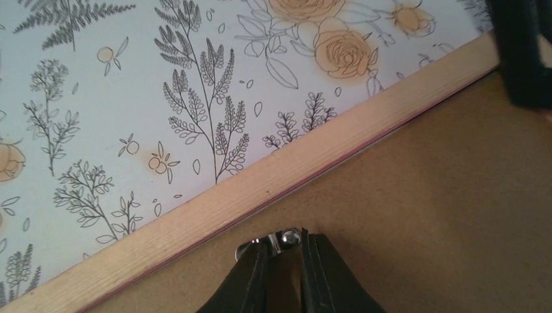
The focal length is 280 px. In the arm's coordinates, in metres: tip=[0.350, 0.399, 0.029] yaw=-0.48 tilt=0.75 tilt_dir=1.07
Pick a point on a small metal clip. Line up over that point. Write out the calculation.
Small metal clip: at (284, 239)
Where the gripper would land: (282, 257)
Error right in the image ≈ 0.001 m
Error up in the image ≈ 0.006 m
Image right, in the arm's axes = (cos(yaw), sin(yaw)) = (cos(-0.48), sin(-0.48)) = (0.887, -0.462)
Image up, in the arm's axes = (-sin(yaw), cos(yaw)) = (0.462, 0.887)
Move = error right * image right + error up * image up = 0.001 * (0.887, -0.462) + 0.006 * (0.462, 0.887) = (0.004, 0.005) m
New position = tip + move = (0.350, 0.399) + (0.004, 0.005) = (0.354, 0.404) m
Length of the move = sqrt(0.004^2 + 0.005^2) = 0.006 m
Lined up already (within 0.02 m)? 0.006 < 0.02, so yes
